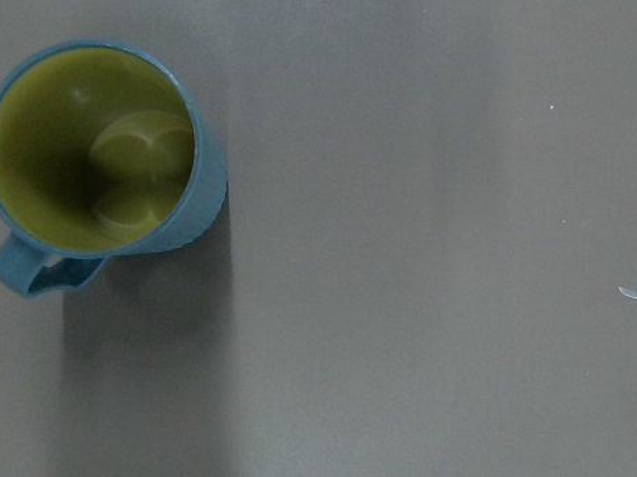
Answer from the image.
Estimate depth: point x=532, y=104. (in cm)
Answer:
34.1 centimeters
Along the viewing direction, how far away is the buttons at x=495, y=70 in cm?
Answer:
No buttons in view, so I can't say.
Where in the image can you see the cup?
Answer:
x=102, y=160
